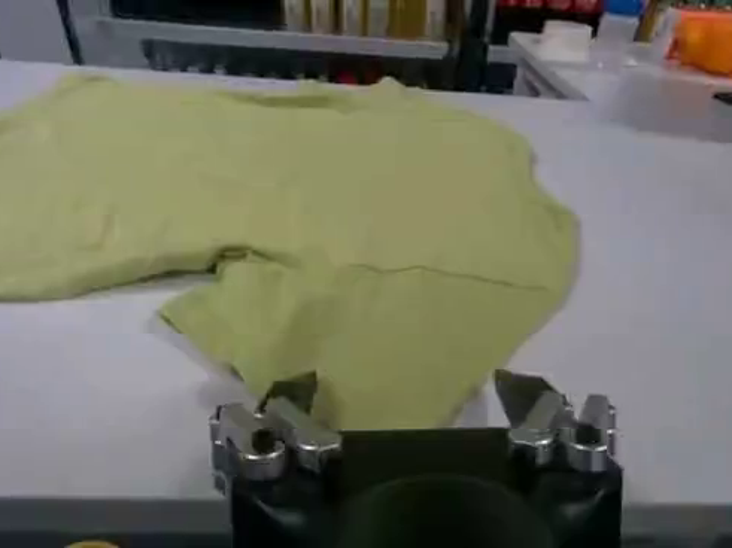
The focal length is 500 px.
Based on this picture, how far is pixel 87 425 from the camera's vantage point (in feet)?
0.65

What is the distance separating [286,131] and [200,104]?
94 millimetres

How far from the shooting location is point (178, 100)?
45.9 cm

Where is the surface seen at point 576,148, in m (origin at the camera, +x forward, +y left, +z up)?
(0.439, -0.192, 0.115)

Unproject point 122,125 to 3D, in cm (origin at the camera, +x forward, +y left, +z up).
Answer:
(41.2, 19.6, 12.0)

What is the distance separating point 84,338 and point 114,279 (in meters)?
0.04

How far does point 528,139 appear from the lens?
447 mm

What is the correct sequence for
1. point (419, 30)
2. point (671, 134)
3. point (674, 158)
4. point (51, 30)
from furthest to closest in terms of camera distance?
point (51, 30)
point (419, 30)
point (671, 134)
point (674, 158)

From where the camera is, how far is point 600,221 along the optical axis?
13.26 inches

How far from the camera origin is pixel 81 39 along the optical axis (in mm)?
1239

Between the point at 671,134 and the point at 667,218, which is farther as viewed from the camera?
the point at 671,134

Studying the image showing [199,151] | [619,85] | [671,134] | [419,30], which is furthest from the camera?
[419,30]

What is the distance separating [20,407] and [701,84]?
31.97 inches

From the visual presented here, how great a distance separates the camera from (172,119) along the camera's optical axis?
0.43 m

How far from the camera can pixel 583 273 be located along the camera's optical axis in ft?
0.94

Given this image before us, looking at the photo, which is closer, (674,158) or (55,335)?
(55,335)

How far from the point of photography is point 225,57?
1.35 m

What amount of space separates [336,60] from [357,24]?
11.1cm

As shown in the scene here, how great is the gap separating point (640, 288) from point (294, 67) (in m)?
1.24

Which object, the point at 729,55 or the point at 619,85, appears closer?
the point at 619,85

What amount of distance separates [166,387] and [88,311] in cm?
6.8

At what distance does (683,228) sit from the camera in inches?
13.22

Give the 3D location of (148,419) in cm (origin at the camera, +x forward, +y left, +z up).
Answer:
(20.0, 8.6, -5.8)
